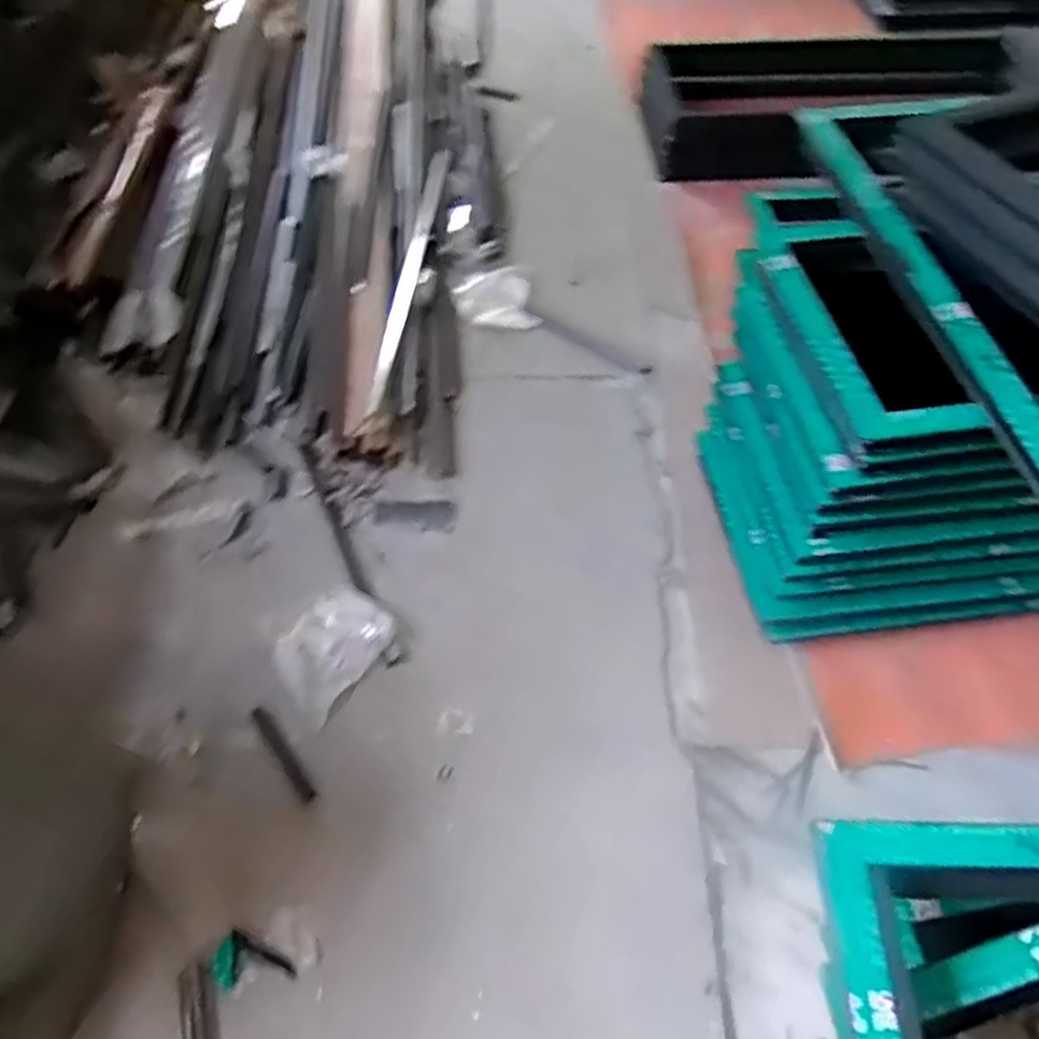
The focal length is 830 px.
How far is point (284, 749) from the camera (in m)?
1.457
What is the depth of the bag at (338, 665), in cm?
160.7
